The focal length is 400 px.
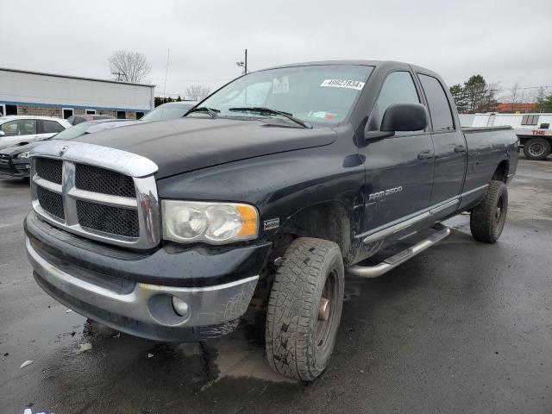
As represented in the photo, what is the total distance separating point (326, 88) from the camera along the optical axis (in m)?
3.00

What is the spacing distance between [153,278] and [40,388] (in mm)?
1181

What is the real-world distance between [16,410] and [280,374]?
1.40 metres

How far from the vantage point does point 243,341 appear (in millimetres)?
2803

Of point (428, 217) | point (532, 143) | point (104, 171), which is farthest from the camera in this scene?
point (532, 143)

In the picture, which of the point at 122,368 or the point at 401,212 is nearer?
the point at 122,368

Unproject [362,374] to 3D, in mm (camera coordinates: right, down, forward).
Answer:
(528, 1022, 2463)

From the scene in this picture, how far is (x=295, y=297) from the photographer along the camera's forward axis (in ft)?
6.88

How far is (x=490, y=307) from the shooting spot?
11.3 ft

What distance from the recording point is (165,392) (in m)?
2.25

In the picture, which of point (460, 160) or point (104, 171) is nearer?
point (104, 171)

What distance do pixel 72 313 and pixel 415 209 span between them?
2.87 metres

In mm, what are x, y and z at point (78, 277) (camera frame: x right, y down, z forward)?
(-983, 350, 2016)

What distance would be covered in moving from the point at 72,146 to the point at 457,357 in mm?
2660

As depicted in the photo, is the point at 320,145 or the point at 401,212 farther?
the point at 401,212

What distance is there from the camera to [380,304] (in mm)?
3443

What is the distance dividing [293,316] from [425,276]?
2.51 meters

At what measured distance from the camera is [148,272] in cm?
177

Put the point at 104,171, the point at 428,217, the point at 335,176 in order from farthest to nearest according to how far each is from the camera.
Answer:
the point at 428,217 > the point at 335,176 > the point at 104,171

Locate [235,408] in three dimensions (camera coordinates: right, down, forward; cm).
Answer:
(-22, 106, 214)

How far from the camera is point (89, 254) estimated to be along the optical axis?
1.94m

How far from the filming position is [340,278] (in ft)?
8.15

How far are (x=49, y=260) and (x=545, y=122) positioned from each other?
21675mm
